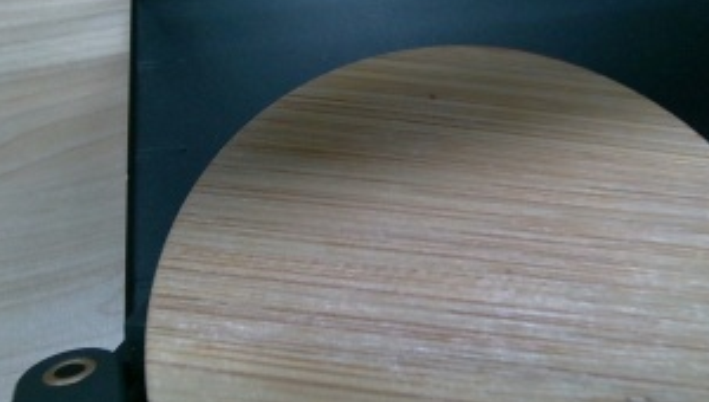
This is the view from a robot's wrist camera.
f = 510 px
Q1. i need the depth for the point at (376, 157)
In inches, please. A rough figure will do. Tell me briefly.
A1. The distance from the camera to the point at (376, 157) is 3 inches.

Q2. distance the point at (27, 81) and the point at (376, 157)
In inches, please. A rough figure will do. Tell me briefly.
A2. The estimated distance from the point at (376, 157) to the point at (27, 81) is 7 inches.

Q3. what is distance of the point at (672, 374) to the camera
In inches, please. A rough figure will do. Tell me briefly.
A3. The estimated depth of the point at (672, 374) from the camera is 2 inches.

Q4. How far off is the point at (171, 292) from whoever took this picture? In inches, please. A rough figure will do. Tell me briefly.
A4. Relative to the camera, the point at (171, 292) sits at a depth of 3 inches.

